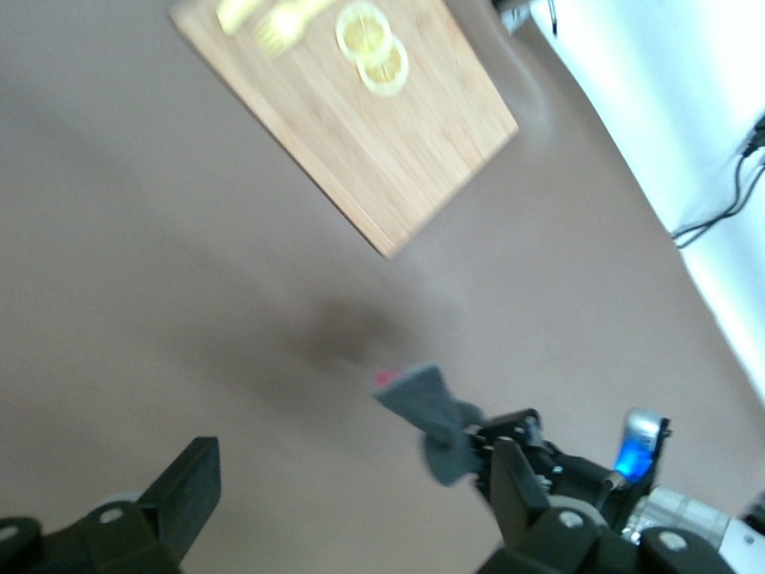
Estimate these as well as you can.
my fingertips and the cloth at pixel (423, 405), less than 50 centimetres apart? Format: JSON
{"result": true}
